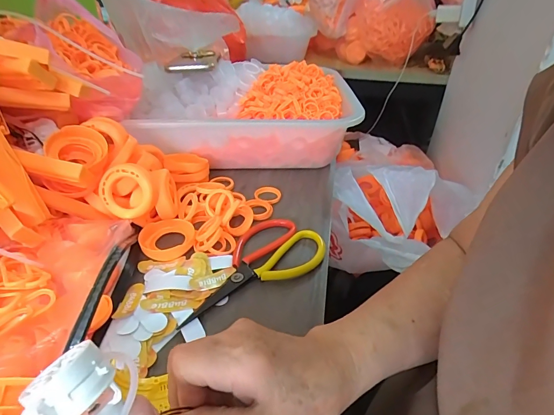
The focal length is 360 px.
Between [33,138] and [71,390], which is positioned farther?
[33,138]

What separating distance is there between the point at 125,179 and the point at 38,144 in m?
0.111

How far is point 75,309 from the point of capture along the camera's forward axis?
29.3 cm

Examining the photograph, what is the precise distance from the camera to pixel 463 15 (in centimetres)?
80.7

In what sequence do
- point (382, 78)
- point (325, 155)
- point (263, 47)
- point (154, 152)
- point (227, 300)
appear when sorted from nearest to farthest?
point (227, 300), point (154, 152), point (325, 155), point (263, 47), point (382, 78)

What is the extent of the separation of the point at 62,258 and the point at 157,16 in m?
0.427

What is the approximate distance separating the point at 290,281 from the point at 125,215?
188mm

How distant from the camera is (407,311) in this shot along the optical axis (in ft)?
0.896

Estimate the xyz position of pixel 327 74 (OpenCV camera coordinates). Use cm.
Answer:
(8.7, -23.0, 62.8)

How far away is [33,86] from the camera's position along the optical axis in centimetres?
35.6

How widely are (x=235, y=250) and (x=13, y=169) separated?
219 mm

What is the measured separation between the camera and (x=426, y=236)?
80.5cm

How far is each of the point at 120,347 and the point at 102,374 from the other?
0.132 m

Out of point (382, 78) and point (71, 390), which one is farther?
point (382, 78)

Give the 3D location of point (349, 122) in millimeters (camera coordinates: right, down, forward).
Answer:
(98, -114, 491)

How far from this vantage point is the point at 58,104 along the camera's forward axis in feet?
1.260

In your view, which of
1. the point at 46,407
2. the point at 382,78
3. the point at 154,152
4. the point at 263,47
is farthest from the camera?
the point at 382,78

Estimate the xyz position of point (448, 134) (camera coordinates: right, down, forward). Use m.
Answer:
(0.433, -0.184, 0.920)

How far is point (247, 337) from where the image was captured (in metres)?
0.208

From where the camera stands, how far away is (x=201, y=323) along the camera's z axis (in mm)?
321

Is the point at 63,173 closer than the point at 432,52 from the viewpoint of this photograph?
Yes

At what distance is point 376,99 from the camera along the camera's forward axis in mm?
1001

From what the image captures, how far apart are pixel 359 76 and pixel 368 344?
0.938 m
